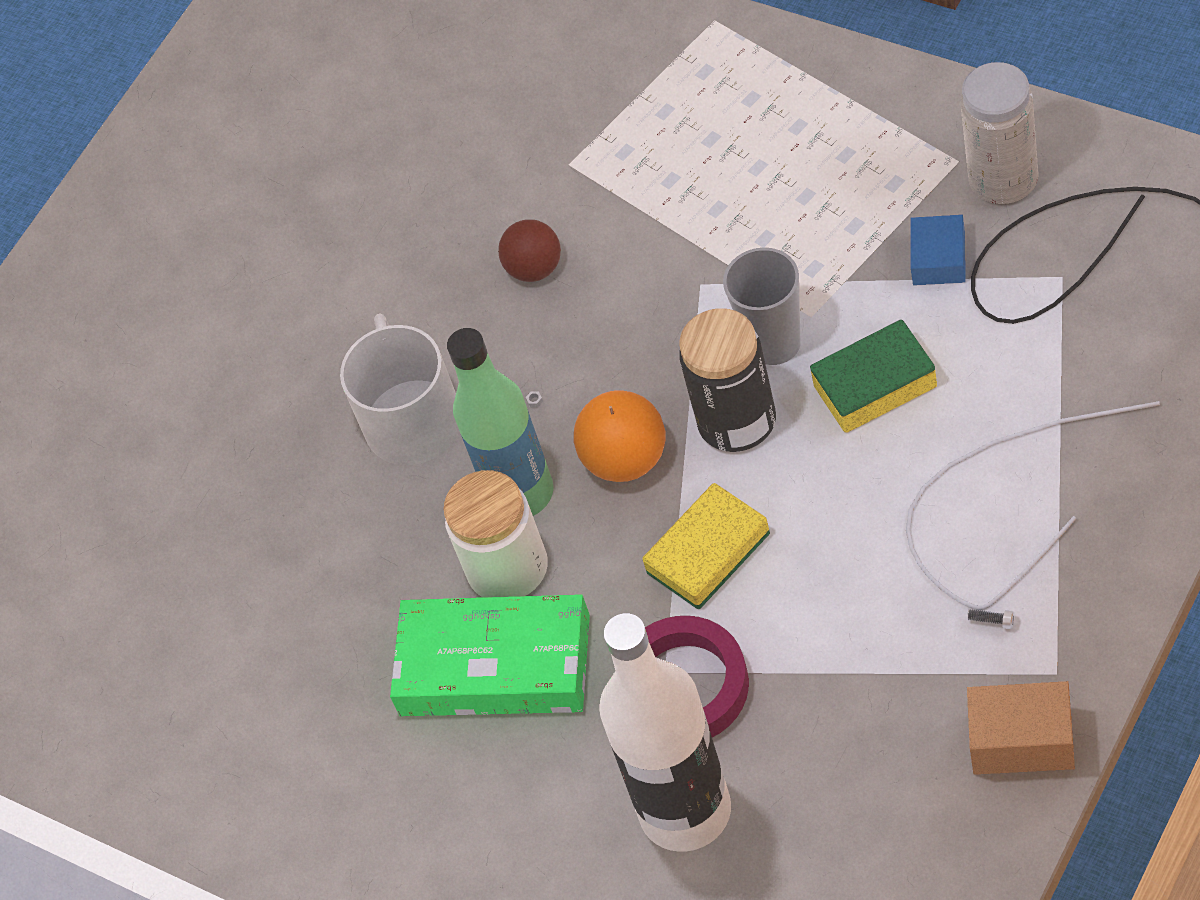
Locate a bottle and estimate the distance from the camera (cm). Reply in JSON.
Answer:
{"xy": [662, 742], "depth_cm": 220.6}

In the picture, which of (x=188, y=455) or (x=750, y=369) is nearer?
(x=750, y=369)

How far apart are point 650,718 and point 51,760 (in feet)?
1.965

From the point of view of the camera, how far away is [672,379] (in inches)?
102.65

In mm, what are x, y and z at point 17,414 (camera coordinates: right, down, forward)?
(-536, -33, 2710)

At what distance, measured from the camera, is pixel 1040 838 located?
2.318 metres

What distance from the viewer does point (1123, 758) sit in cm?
334.7

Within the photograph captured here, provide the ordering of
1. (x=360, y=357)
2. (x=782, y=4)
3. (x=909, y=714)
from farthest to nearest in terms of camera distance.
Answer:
(x=782, y=4) → (x=360, y=357) → (x=909, y=714)

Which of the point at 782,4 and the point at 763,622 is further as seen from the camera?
the point at 782,4

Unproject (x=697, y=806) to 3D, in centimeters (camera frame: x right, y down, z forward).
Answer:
(7.6, 27.9, 230.6)

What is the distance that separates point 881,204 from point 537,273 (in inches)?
12.51

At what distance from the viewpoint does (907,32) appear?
3959 mm

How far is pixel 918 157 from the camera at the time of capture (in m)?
2.689

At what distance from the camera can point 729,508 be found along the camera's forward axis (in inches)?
98.23

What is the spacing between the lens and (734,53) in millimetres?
2791

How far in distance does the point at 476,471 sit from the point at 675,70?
501 millimetres

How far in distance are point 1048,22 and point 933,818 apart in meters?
1.835

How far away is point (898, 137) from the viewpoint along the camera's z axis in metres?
2.705
